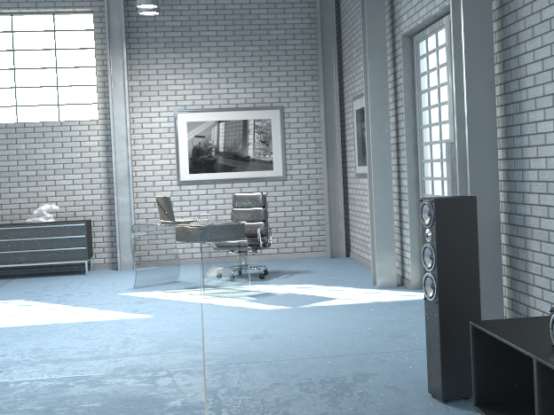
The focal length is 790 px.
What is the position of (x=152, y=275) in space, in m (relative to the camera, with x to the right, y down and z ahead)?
(-1.39, 0.75, 8.83)

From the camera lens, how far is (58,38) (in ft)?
35.0

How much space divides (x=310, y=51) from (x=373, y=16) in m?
3.13

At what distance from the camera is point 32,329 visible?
6.59m

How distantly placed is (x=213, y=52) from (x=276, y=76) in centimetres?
92

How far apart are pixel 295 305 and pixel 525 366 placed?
12.0 feet

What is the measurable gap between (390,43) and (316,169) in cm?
316

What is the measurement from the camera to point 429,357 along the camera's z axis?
4109 mm

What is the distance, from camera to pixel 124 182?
10444mm

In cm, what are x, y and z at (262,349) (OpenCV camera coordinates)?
(-10, 97, 542)

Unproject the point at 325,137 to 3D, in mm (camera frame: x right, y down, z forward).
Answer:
(656, -955, 10609)

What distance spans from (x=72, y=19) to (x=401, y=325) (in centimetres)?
692

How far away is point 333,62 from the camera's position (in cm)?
1066

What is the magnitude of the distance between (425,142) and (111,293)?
3672 mm

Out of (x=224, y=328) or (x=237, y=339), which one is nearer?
(x=237, y=339)

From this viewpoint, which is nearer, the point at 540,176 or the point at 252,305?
the point at 540,176

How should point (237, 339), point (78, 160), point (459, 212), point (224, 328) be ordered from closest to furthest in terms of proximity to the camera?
1. point (459, 212)
2. point (237, 339)
3. point (224, 328)
4. point (78, 160)

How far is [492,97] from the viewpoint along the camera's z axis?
504 centimetres

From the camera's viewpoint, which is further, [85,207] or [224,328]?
[85,207]

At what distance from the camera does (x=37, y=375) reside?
5.02m

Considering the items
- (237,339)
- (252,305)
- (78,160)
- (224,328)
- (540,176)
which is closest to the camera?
(540,176)

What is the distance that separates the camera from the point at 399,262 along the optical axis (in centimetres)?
812

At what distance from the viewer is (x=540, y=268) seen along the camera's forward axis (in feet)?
15.6
